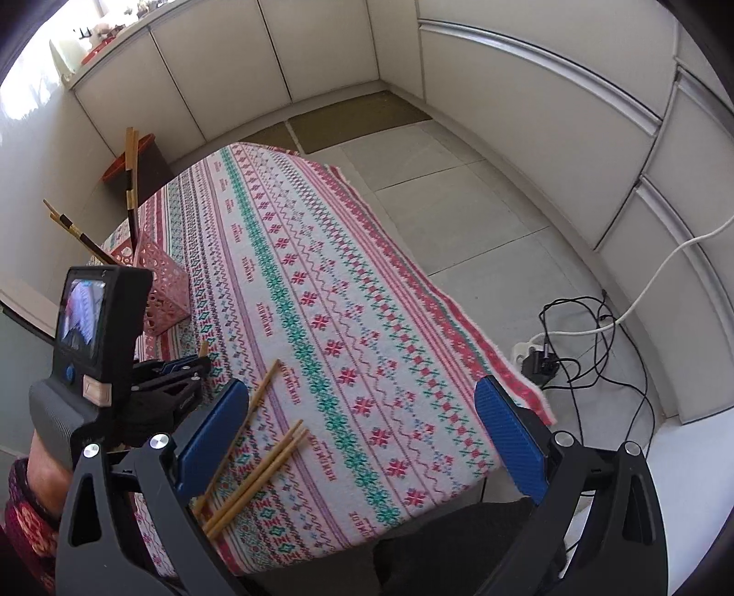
**Quick one: depth of the spot at (x=148, y=228)? Roughly is fine.**
39 cm.

**what depth is the spot at (x=375, y=318) at
Roughly is fine.**
25 cm.

**What's farther from the viewpoint: the spot at (x=312, y=223) or the spot at (x=167, y=422)?**
The spot at (x=312, y=223).

**how far away is the spot at (x=167, y=422) from the spot at (x=375, y=318)
Roughly is fine.**
18 cm.

**Which object lies further away from the lens, the spot at (x=508, y=271) or the spot at (x=305, y=176)?**
The spot at (x=508, y=271).

**How far does the spot at (x=377, y=531) lie from the point of view of this shot? Roughly is fine.**
16 cm.

